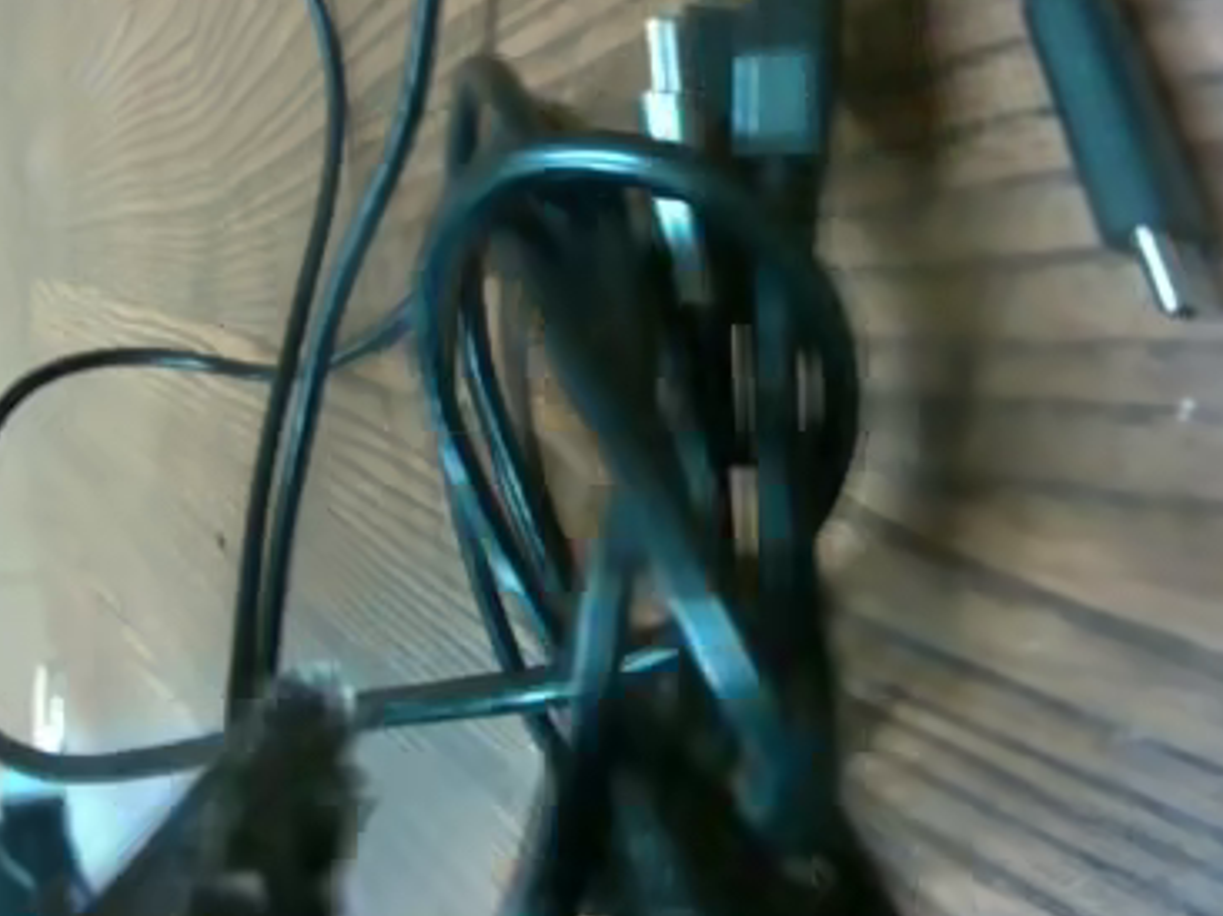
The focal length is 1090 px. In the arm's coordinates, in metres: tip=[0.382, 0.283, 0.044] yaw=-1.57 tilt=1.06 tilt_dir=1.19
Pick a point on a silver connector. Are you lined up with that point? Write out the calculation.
Silver connector: pixel (1177, 275)
Spot straight below the gripper: (897, 618)
Gap right in the image ≈ 0.031 m
Gap up in the image ≈ 0.040 m
Image right, in the arm's axes = (cos(yaw), sin(yaw)) = (cos(-1.57), sin(-1.57)) = (0.001, -1.000)
Image up, in the arm's axes = (-sin(yaw), cos(yaw)) = (1.000, 0.001)
Move = gap right × image right + gap up × image up = 0.031 × (0.001, -1.000) + 0.040 × (1.000, 0.001) = (0.040, -0.031) m
New position = tip + move = (0.382, 0.283) + (0.040, -0.031) = (0.422, 0.252) m
Distance to move = √(0.040² + (-0.031)²) = 0.051 m
Lined up (within 0.02 m)? 0.051 ≥ 0.02, so no
